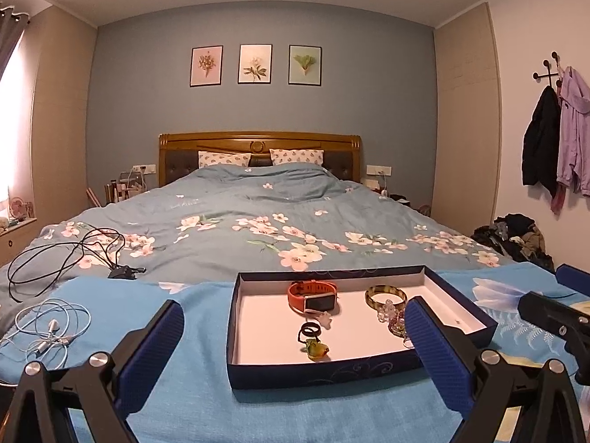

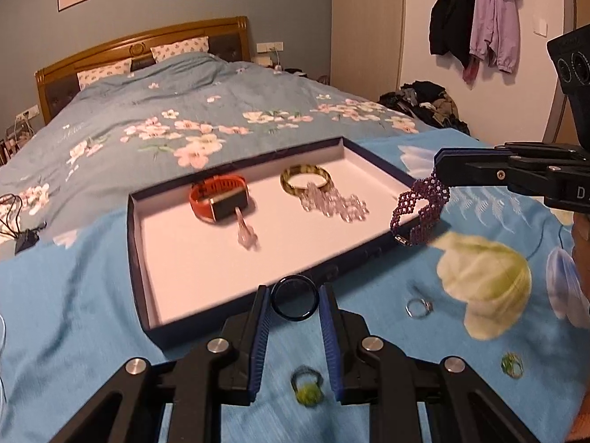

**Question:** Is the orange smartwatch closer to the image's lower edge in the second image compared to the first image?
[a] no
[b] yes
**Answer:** a

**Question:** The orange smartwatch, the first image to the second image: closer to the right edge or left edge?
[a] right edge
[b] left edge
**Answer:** b

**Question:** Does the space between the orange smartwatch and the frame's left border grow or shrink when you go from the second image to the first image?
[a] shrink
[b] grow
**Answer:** b

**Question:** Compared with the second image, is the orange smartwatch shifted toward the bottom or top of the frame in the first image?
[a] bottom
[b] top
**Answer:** a

